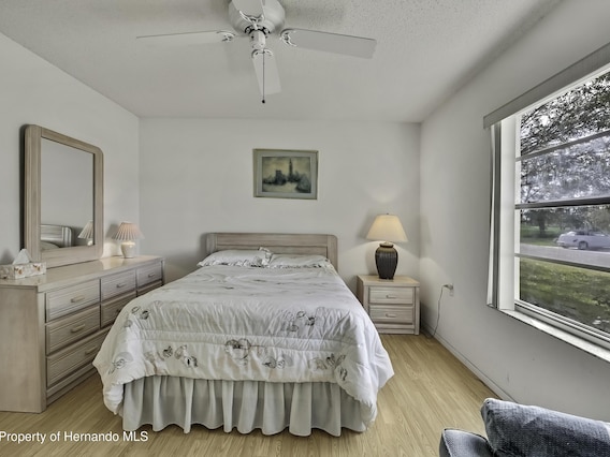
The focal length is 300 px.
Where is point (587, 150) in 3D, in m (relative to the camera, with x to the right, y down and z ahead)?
(1.52, -0.42, 1.66)

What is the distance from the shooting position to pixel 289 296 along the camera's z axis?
6.62 feet

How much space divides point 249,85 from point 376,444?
294cm

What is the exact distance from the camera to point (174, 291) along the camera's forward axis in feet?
6.64

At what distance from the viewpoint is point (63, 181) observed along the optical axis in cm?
263

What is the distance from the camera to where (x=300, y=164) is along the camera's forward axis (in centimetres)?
379

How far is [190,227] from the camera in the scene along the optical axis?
380 cm

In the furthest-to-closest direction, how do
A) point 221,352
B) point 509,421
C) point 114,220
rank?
point 114,220 > point 221,352 > point 509,421

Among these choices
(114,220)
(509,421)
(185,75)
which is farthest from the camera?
(114,220)

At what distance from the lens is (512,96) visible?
2114mm

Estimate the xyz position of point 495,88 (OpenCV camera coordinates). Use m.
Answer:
(1.43, -1.06, 2.31)

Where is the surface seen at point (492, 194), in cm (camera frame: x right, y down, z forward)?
(138, -25, 226)

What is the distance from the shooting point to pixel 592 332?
1622 millimetres

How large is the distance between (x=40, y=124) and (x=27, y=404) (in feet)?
6.82

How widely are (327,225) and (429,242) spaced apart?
3.99ft

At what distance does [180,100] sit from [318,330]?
281cm

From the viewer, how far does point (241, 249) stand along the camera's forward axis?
3.68 metres

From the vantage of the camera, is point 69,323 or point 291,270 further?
point 291,270

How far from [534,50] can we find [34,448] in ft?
12.2

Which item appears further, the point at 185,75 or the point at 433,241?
the point at 433,241

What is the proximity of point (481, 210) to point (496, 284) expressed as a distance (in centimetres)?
60

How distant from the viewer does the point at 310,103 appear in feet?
10.6

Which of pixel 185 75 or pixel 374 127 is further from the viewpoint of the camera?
pixel 374 127
